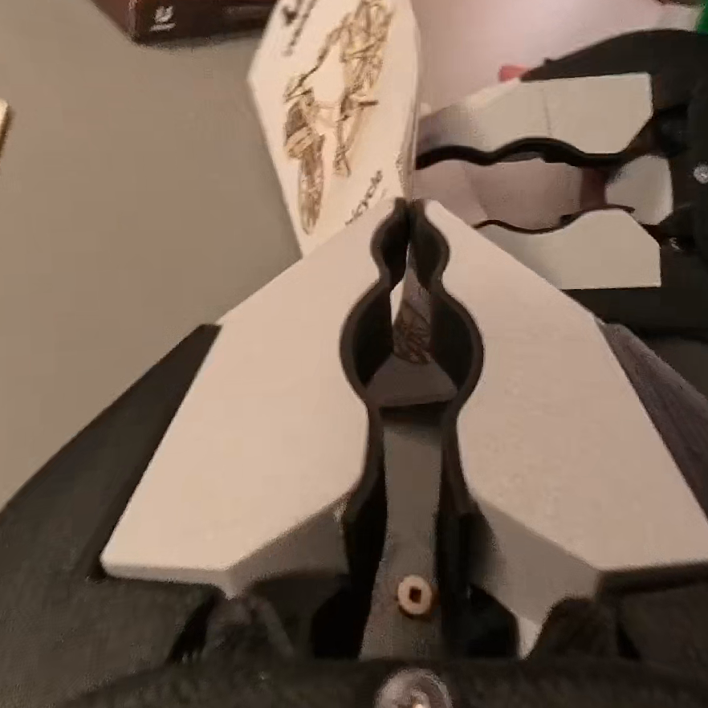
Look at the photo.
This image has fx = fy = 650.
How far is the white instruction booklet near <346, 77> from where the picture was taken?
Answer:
Looks like 16.2 centimeters.
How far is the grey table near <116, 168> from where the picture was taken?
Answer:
Looks like 22.4 centimeters.
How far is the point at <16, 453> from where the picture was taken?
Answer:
Looks like 16.4 centimeters.
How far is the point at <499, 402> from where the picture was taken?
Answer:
Looks like 8.3 centimeters.
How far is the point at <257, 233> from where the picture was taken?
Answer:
Looks like 22.6 centimeters.
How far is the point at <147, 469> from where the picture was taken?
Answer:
Looks like 8.0 centimeters.
